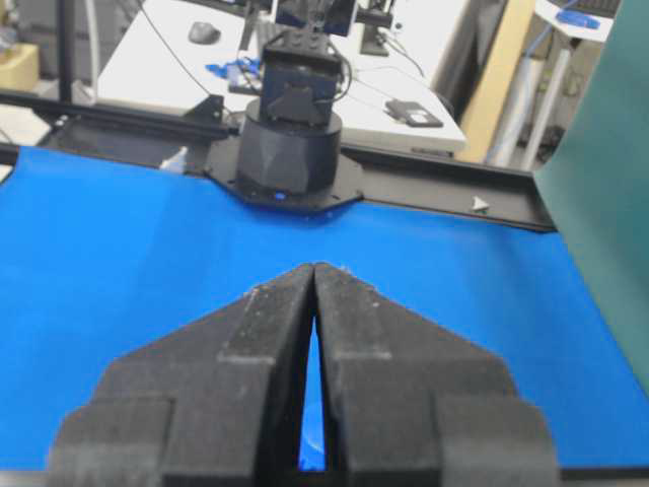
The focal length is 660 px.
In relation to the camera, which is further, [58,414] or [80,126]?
[80,126]

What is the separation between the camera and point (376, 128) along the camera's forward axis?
1.129m

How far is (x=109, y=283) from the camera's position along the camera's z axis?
2.005ft

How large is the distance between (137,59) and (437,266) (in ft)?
2.606

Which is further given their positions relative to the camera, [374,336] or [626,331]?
[626,331]

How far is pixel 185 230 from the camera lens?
2.337ft

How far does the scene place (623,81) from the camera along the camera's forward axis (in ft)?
2.243

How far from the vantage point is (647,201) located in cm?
62.8

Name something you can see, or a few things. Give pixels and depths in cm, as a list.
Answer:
- white desk (182, 61): 127.0 cm
- dark mouse (205, 31): 141.0 cm

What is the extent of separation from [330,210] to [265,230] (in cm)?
9.6

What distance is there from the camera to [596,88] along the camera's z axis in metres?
0.745

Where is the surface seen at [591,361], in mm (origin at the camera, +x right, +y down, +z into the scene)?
(253, 102, 615)

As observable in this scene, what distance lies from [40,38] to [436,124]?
232.6 cm

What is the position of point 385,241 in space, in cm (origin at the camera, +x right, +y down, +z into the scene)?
(7.5, -1.3, 75.6)

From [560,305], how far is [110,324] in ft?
1.476

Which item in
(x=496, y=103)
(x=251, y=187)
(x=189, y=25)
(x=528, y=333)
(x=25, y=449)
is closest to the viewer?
(x=25, y=449)

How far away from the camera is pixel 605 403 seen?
0.566 meters

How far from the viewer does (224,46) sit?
140.7cm
